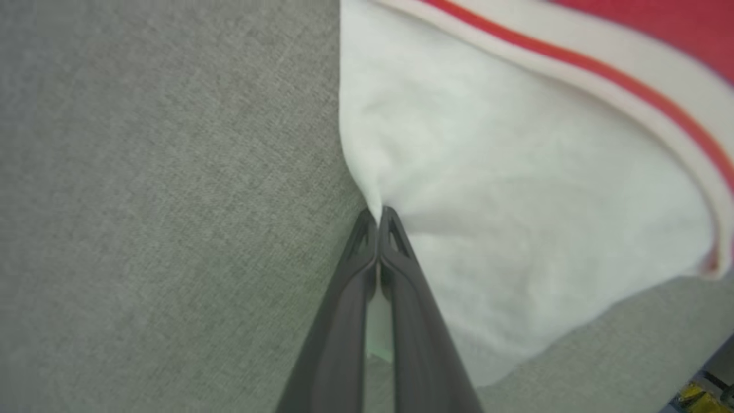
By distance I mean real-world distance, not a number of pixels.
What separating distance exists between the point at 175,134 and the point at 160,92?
15 mm

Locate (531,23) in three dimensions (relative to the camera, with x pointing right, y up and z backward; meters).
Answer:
(0.055, 0.058, -0.090)

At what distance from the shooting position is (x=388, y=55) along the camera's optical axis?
0.091 metres

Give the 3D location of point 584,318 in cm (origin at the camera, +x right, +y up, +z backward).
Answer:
(8.9, -4.9, -11.0)

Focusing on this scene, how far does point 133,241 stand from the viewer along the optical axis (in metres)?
0.100

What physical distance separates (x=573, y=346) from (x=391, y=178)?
0.106m

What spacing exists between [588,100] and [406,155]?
67 mm

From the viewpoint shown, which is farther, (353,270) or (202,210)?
(202,210)

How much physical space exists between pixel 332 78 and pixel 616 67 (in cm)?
9.8

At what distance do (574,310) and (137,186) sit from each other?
173 mm

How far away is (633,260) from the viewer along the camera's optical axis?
0.105 m

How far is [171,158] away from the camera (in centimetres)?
9.6

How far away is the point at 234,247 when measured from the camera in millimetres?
100

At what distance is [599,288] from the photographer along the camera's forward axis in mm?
107

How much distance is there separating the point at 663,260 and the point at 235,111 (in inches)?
6.81

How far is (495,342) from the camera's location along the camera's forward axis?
0.110 metres

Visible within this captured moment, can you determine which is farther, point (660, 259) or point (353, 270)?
point (660, 259)

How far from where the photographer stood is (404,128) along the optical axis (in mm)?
94

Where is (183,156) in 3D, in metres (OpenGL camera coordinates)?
(-0.063, 0.014, -0.095)

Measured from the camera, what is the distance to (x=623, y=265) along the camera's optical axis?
106 mm
